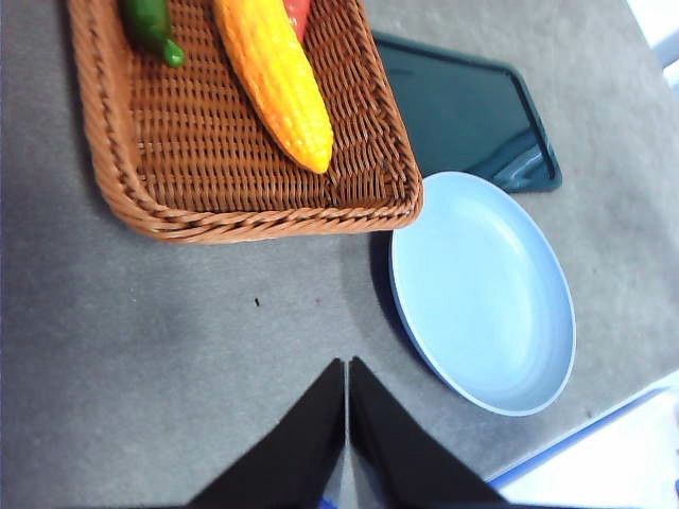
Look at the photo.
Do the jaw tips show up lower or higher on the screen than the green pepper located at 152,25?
The jaw tips are lower in the frame.

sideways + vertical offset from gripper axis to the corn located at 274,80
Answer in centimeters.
To line the gripper up with the corn located at 274,80 in its own frame, it should move 4.7 centimeters to the left and 6.8 centimeters up.

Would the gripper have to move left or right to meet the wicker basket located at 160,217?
Left for the wicker basket located at 160,217.

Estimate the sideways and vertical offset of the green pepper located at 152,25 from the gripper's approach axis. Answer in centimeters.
To line the gripper up with the green pepper located at 152,25 in its own frame, it should move 11.6 centimeters to the left and 9.8 centimeters up.

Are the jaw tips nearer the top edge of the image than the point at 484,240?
No.

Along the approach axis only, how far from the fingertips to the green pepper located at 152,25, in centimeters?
The green pepper located at 152,25: 20.9 centimeters.

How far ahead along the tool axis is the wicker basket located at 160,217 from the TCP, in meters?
Still 0.104 meters.

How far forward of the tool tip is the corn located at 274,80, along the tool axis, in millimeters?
The corn located at 274,80 is 219 millimeters ahead.

